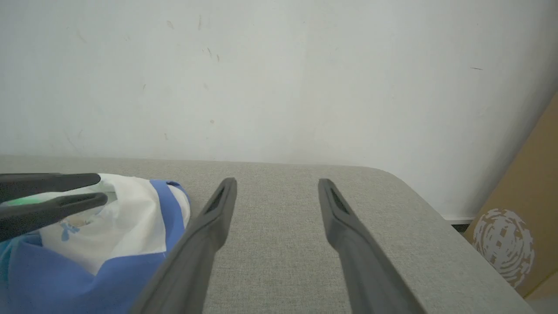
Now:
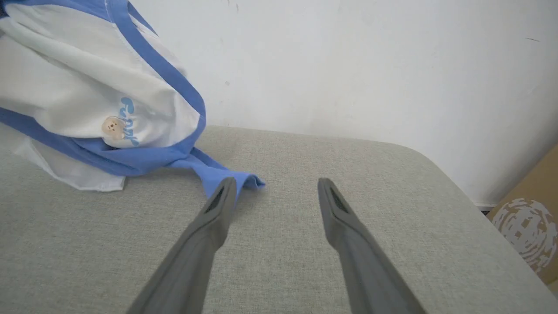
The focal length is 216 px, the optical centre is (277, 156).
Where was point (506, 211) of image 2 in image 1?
[484, 222]
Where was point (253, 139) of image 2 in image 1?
[235, 171]
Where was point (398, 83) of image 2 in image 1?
[365, 112]
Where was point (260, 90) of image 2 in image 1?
[242, 126]
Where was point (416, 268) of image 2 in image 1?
hidden
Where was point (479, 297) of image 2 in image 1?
[443, 300]
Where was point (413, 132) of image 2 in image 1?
[386, 155]
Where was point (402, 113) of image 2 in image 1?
[372, 138]
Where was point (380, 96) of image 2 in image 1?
[351, 125]
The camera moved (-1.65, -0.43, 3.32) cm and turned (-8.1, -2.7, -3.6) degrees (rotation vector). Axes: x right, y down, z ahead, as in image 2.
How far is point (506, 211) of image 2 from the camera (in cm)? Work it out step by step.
Same point in image 1: (484, 222)
Lens distortion: too large to triangulate
Depth by eye ≈ 63.0 cm
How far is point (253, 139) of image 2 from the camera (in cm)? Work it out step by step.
Same point in image 1: (235, 171)
Lens distortion: small
With the camera's turn undone = (235, 171) rotated by (8.1, 2.7, 3.6) degrees = (246, 138)
Parallax in x = 246 − 253 = -7 px, too small to triangulate
Depth by eye ≈ 38.0 cm
